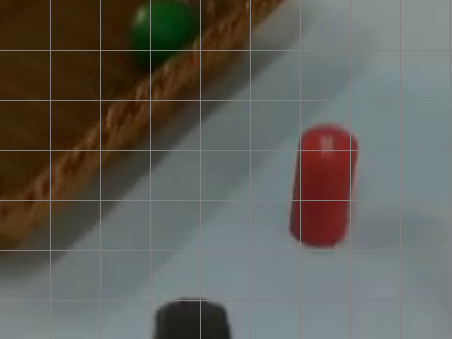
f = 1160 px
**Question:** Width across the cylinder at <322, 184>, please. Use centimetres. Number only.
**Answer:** 2.8

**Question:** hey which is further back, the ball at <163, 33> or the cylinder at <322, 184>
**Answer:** ball

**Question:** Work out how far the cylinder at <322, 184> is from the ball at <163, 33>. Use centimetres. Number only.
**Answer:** 14.5

